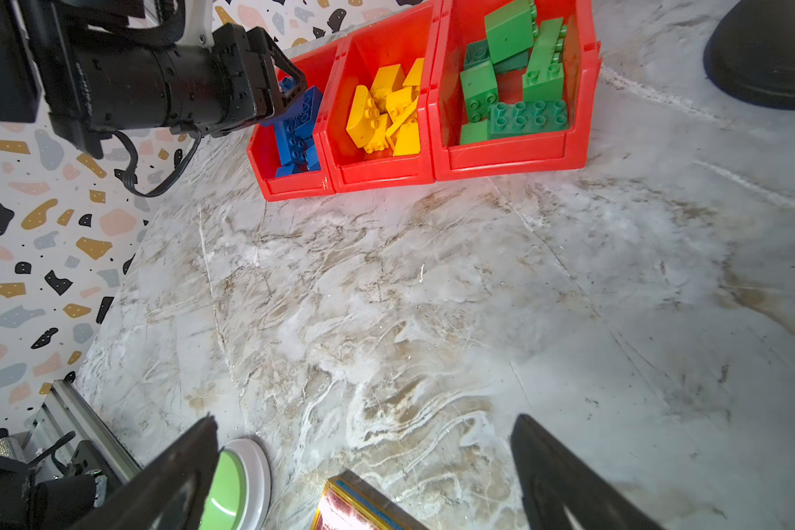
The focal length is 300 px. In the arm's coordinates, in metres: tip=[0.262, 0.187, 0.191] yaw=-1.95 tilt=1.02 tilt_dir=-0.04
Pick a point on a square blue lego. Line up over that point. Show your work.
Square blue lego: pixel (304, 122)
Spot straight below the gripper: (470, 424)
Error right in the picture ≈ -0.151 m
Error up in the picture ≈ 0.344 m
Picture right, in the arm's axes = (cos(yaw), sin(yaw)) = (cos(-1.95), sin(-1.95)) = (-0.370, -0.929)
Picture up, in the arm's axes = (-sin(yaw), cos(yaw)) = (0.929, -0.370)
Move = error right × picture right + error up × picture up = -0.151 × (-0.370, -0.929) + 0.344 × (0.929, -0.370) = (0.375, 0.013) m
New position = tip + move = (0.262, 0.187) + (0.375, 0.013) = (0.637, 0.200) m
Length of the move = √(0.375² + 0.013²) = 0.375 m
Lined up before moving (within 0.02 m)? 0.375 ≥ 0.02, so no
